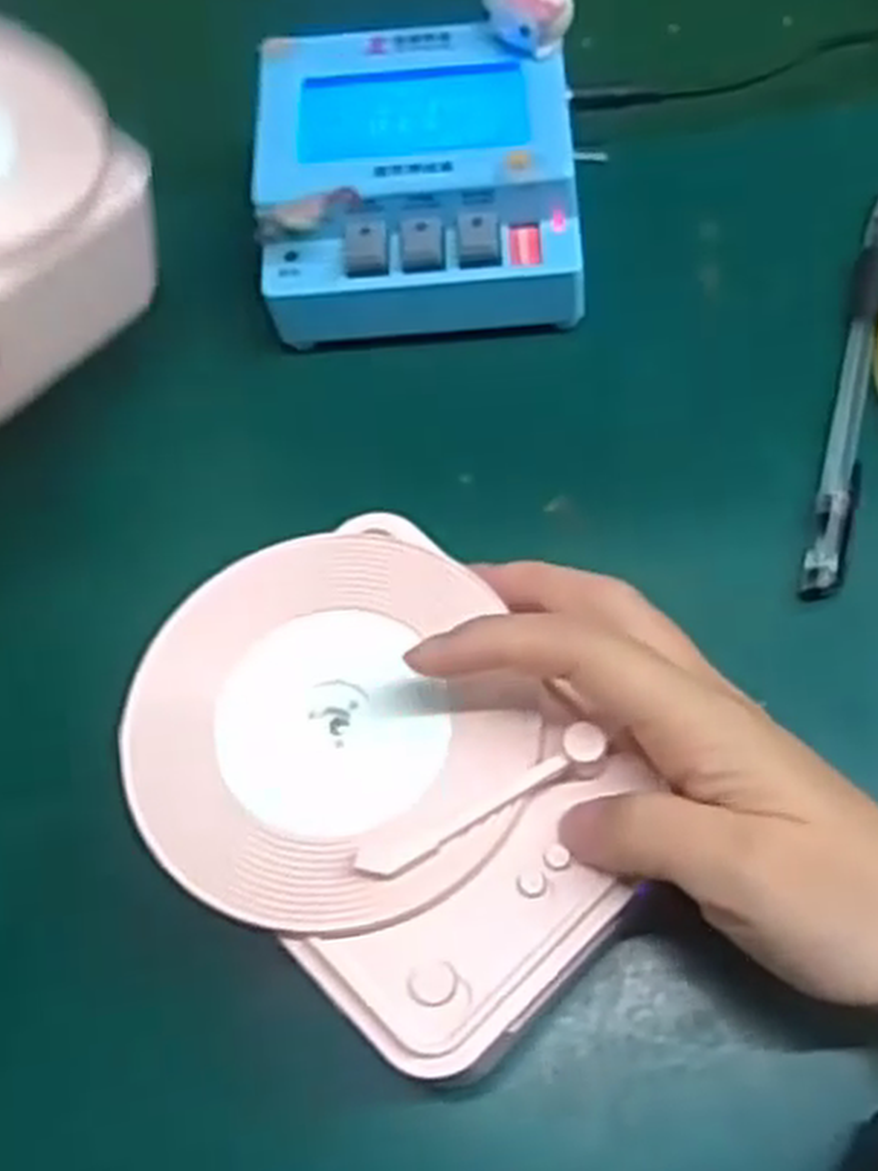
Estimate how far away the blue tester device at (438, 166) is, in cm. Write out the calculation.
Opposite edges: (249, 185), (578, 187)
True size ≈ 10.9 cm
Size in pixels = √((578 - 249)² + (187 - 185)²) = 329 px
Focal length ≈ 1180 px
Depth = focal length · true size / size in pixels = 1180 · 10.9 / 329 = 39.1 cm
